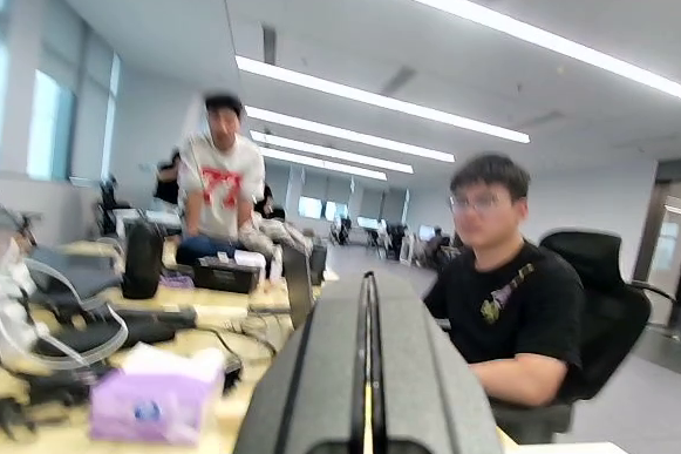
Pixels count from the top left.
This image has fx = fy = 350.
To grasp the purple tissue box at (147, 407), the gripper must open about 0.074 meters.
